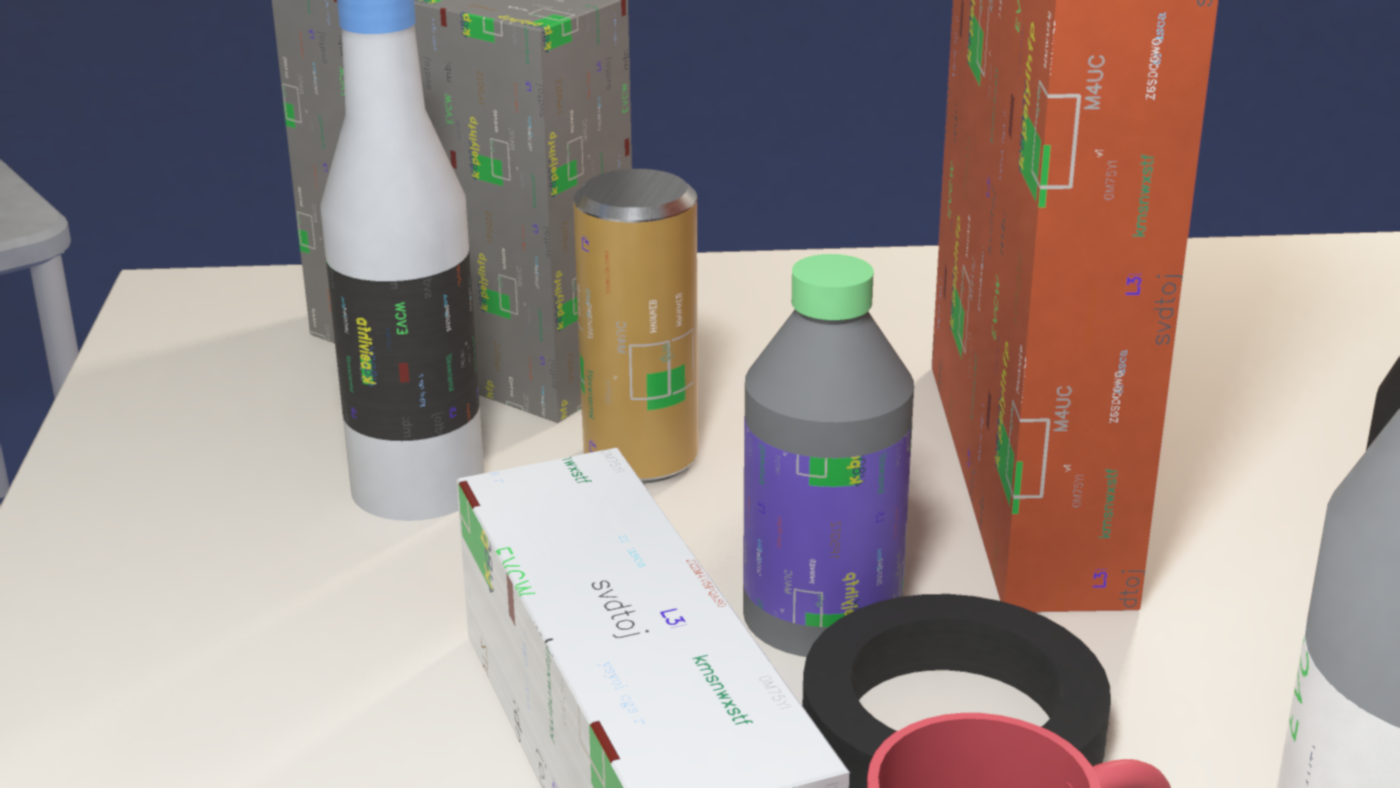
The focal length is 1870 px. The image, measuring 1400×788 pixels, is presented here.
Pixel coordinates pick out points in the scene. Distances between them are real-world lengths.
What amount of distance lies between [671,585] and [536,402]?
0.273 metres

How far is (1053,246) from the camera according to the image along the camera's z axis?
26.67 inches

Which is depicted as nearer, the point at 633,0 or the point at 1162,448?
the point at 1162,448

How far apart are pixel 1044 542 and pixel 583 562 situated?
0.642 ft

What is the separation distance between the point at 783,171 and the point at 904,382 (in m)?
2.379

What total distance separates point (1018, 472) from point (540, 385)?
0.263 meters

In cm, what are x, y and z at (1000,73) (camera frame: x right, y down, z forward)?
(11.9, -12.7, 74.0)

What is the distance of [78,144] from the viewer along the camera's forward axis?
10.407ft

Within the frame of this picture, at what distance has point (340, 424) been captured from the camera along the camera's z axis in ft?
2.937

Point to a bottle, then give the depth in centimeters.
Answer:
(824, 460), 68.5 centimeters

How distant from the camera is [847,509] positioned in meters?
0.695

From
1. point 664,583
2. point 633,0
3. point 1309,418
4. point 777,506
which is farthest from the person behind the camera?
point 633,0

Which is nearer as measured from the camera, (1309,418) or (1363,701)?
(1363,701)

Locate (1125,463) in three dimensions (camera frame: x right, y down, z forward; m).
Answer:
(0.164, 0.027, 0.721)

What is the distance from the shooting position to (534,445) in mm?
876

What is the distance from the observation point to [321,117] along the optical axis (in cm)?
90.9

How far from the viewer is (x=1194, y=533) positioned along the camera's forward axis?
2.643 feet

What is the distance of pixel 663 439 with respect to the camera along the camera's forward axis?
0.832m
